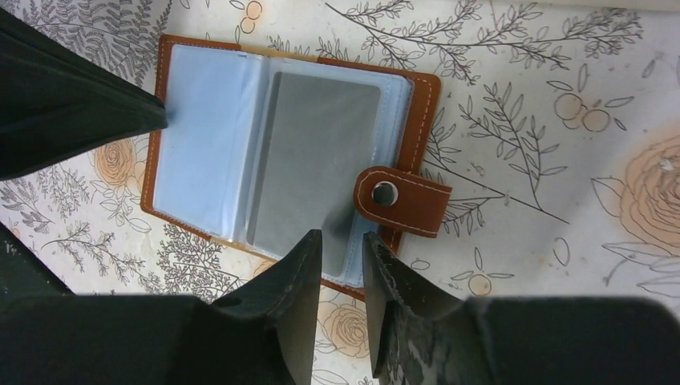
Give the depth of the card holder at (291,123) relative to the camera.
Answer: That's 15.8 cm.
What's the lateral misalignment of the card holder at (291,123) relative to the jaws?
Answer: Estimate: 2.3 cm to the left.
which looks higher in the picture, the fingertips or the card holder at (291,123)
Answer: The card holder at (291,123) is higher in the picture.
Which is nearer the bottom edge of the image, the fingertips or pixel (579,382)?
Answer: Pixel (579,382) is closer to the bottom edge than the fingertips.
